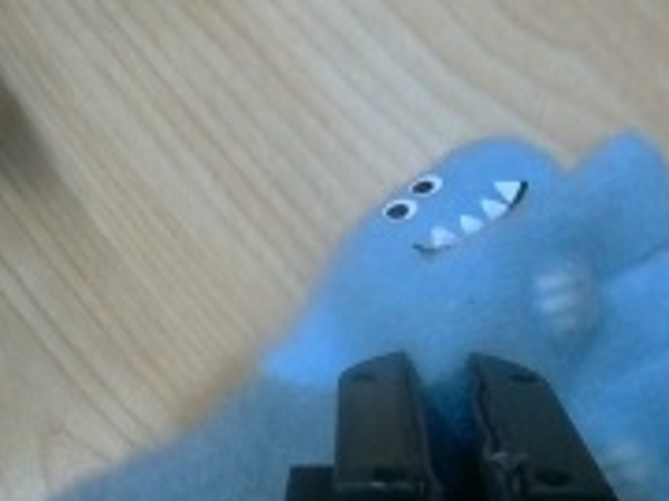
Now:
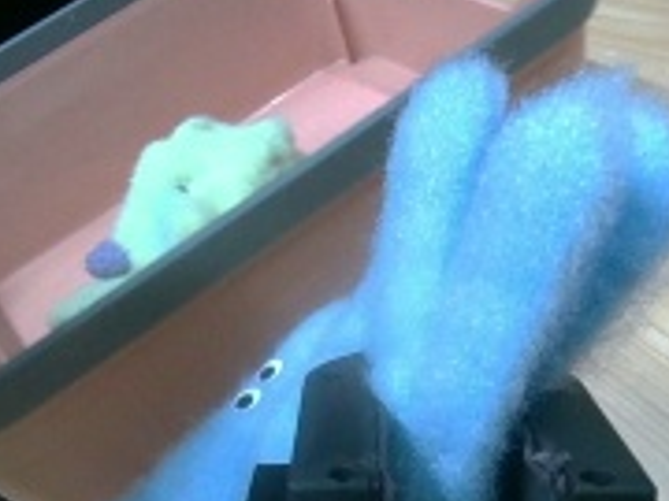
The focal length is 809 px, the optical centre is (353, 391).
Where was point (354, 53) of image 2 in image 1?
out of view
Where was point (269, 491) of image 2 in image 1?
on the gripper
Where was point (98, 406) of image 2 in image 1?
out of view
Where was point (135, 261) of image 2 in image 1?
out of view
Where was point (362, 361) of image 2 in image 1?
moved
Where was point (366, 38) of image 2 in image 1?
out of view
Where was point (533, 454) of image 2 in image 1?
on the gripper
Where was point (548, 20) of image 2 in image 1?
out of view
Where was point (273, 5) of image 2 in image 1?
out of view
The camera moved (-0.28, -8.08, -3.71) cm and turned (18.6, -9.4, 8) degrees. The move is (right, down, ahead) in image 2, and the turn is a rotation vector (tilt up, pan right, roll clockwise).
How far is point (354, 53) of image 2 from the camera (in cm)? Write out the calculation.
Same point in image 1: out of view, so can't triangulate
Depth by eye ≈ 40.9 cm
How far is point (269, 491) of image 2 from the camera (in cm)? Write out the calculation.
Same point in image 1: it moves with the camera, so can't triangulate
Depth by eye ≈ 8.7 cm
